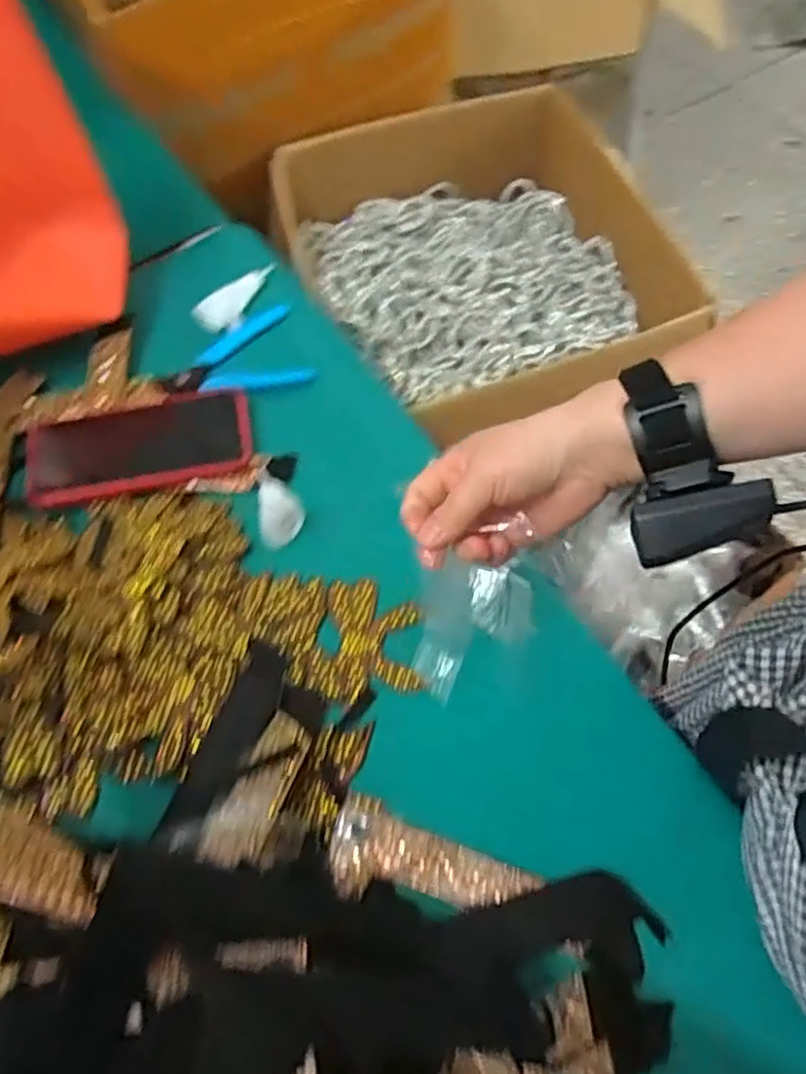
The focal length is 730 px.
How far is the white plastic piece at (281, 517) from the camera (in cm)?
51.3
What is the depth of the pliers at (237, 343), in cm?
61.3
